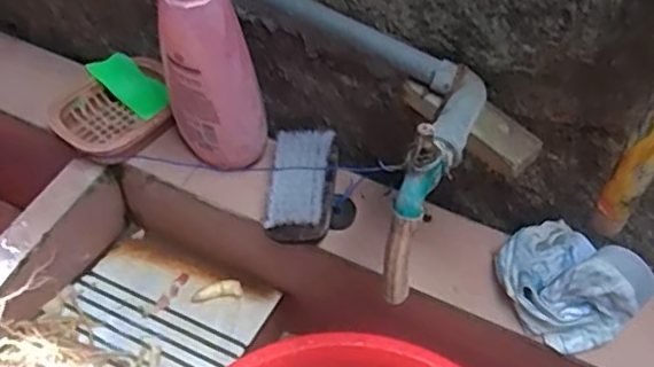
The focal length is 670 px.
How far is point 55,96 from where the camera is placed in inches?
28.15

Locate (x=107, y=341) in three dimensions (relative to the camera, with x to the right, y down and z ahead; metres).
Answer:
(-0.220, 0.158, 0.673)

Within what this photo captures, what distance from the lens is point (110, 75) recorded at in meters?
0.740

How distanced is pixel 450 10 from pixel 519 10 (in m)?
0.055

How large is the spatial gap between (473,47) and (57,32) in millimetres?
513

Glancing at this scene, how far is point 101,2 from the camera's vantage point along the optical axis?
0.736m

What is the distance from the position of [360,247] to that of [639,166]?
0.910 ft

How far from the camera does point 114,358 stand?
2.148ft

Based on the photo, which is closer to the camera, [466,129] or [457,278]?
[466,129]

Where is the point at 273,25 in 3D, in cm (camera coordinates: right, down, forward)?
(-5.1, -15.0, 63.8)

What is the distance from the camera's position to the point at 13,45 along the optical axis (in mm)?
826

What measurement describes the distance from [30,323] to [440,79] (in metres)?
0.463

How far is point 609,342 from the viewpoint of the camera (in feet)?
1.944

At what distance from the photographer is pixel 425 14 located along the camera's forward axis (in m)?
0.551

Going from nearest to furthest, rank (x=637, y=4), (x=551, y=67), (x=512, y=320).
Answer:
(x=637, y=4) → (x=551, y=67) → (x=512, y=320)

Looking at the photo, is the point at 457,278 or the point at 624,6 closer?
the point at 624,6

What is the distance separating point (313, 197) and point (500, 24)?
0.226 m

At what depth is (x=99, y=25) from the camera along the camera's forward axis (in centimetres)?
76.2

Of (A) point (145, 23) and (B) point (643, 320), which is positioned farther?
(A) point (145, 23)

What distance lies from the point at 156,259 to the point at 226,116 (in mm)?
227

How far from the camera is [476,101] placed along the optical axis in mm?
503

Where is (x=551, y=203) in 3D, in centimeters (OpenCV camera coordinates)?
(21.1, 1.9, 63.4)

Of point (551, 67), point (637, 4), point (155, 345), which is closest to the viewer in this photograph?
point (637, 4)
